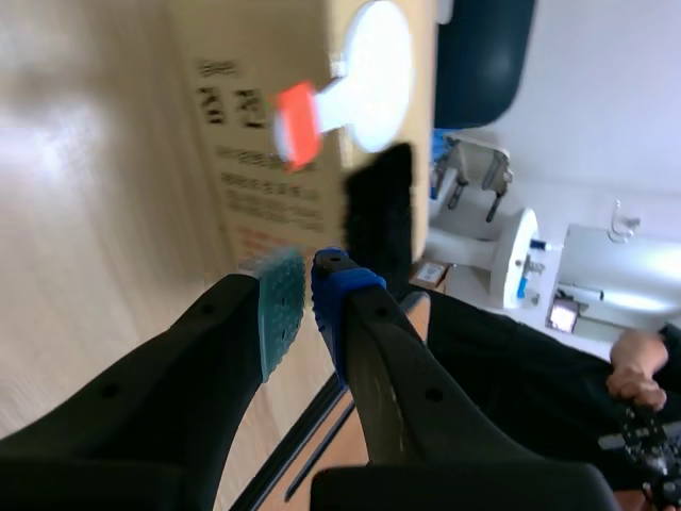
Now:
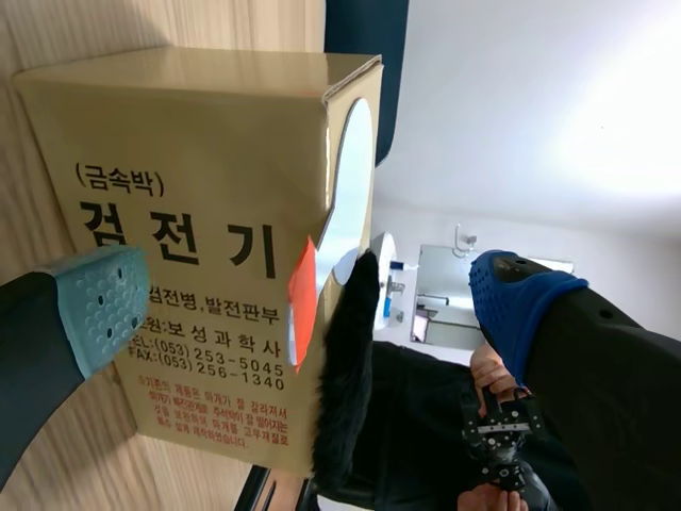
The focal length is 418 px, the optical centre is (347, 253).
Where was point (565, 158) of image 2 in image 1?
out of view
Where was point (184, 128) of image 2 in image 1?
[250, 25]
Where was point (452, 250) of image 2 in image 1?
[607, 234]
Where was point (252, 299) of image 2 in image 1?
hidden
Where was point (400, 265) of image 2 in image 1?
[542, 245]
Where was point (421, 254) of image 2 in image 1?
[569, 236]
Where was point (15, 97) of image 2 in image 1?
[165, 18]
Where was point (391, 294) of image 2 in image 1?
[528, 274]
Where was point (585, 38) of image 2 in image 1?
out of view
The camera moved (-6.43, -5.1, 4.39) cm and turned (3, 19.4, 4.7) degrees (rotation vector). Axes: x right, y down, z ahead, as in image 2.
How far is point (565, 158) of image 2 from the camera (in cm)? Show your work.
Match in image 1: out of view, so can't triangulate
Estimated depth ≈ 179.8 cm
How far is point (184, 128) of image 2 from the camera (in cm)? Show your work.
Match in image 1: (250, 25)
Lens distortion: small
Without the rotation = (250, 25) rotated by (-3, -19.4, -4.7) degrees = (65, 35)
Disparity in x = 65 - 184 = -119 px
Pixels from centre = 65 - 347 = -282 px
Depth = (focal length × move right - pixels from centre × move ahead) / disparity = (418 × (-6.43) - (-282) × 4.39) / (-119) = (-2687.74 - (-1237.98)) / (-119) = -1449.76 / (-119) = 12.2 cm
